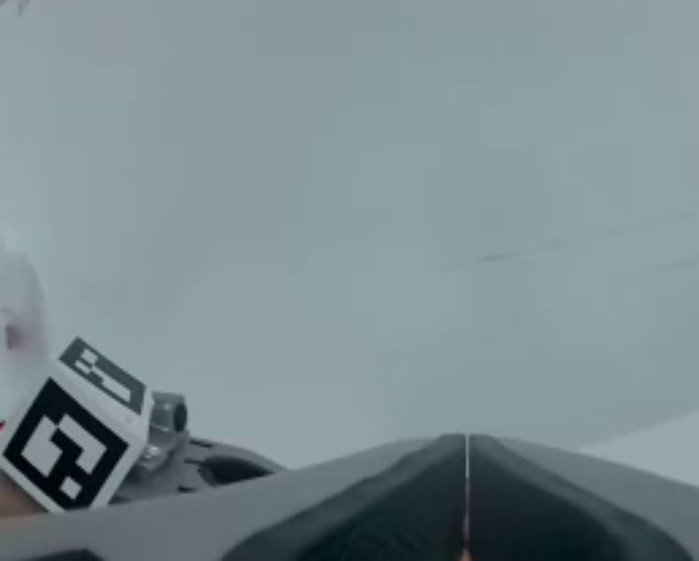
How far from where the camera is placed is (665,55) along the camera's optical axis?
0.681 m

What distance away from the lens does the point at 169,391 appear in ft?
3.095

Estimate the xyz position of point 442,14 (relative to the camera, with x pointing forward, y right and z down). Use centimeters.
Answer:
(78.8, 17.9, -59.3)

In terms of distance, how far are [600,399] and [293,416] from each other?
0.644 m

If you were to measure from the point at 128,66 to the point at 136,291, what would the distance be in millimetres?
543

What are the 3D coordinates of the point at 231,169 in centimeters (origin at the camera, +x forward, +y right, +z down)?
(88.9, -26.0, -23.2)

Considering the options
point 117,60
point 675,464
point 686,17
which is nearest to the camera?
point 675,464

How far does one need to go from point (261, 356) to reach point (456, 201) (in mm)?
514

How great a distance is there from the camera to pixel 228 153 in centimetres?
89.0

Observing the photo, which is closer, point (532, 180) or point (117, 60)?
point (532, 180)

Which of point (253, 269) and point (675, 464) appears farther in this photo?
point (253, 269)

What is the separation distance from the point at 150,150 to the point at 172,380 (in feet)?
1.679

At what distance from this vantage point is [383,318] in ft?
2.729

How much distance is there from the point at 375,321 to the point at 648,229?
621mm

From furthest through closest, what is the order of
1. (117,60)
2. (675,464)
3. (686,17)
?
(117,60)
(686,17)
(675,464)

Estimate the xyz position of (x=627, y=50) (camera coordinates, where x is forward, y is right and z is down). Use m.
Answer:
(0.702, 0.615, -0.537)

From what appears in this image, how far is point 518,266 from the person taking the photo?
77.3 centimetres

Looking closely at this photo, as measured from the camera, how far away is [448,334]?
806 mm

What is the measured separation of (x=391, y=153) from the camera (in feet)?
2.685

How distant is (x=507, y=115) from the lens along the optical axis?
76.7cm

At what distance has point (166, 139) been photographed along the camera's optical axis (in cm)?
92.3

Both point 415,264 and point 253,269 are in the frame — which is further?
point 253,269

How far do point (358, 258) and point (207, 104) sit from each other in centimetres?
49.5
